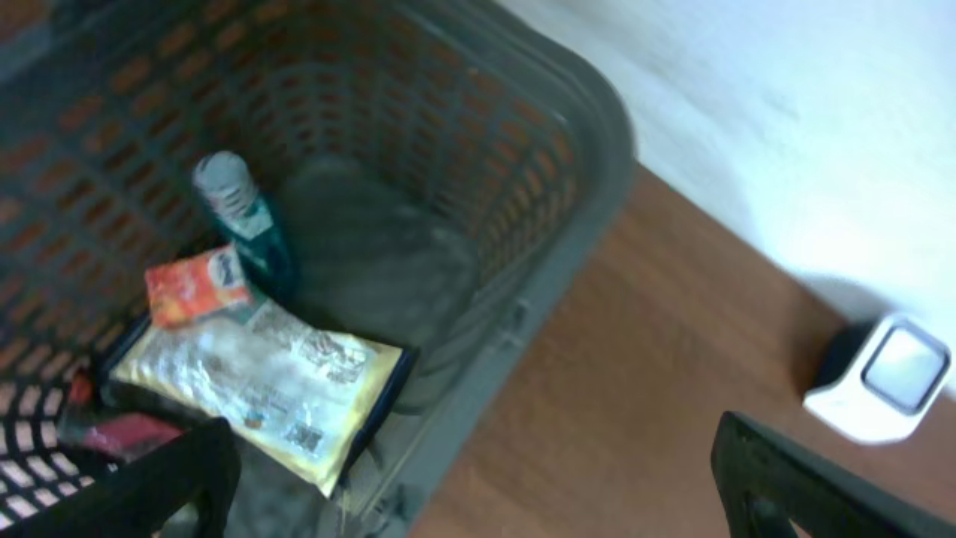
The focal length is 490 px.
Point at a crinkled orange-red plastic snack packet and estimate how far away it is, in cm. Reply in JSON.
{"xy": [197, 286], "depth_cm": 38.7}
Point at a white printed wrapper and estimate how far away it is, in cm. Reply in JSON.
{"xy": [290, 378], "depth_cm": 41.3}
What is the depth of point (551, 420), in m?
0.508
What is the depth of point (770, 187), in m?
0.544
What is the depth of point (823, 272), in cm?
58.5
